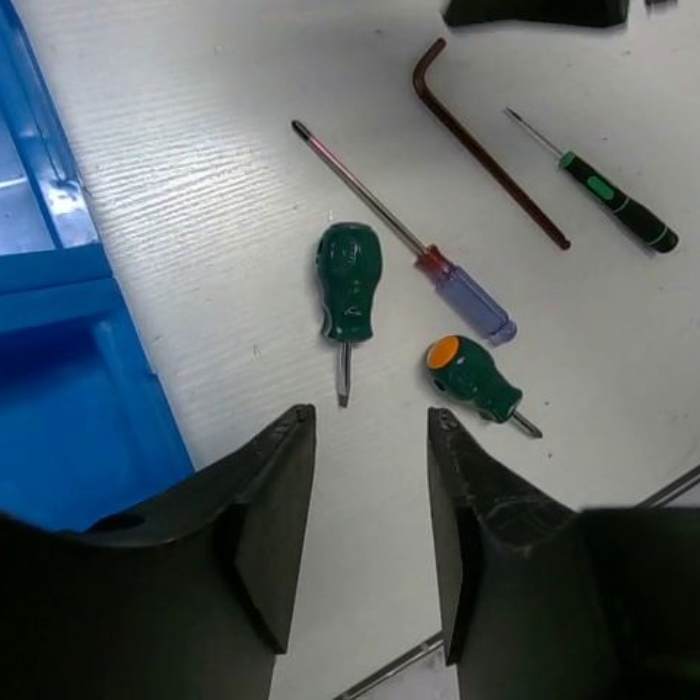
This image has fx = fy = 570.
Prompt: Tell me whether the jaws would still fall short of the blue-handled screwdriver seen at <457, 288> once pushed 40 cm along their axis. Return a boolean.
Response: False

Prompt: Is the thin black-green screwdriver seen at <636, 218> less than 14 cm from the gripper's fingertips? Return a boolean.
Response: False

Prompt: Tell me how much farther the gripper must advance to line up with the green screwdriver seen at <350, 248>. Roughly is fine.
Response: 14 cm.

Prompt: Lateral offset, tool tip to the blue-handled screwdriver seen at <457, 288>? Roughly is fine.
Response: Right by 4 cm.

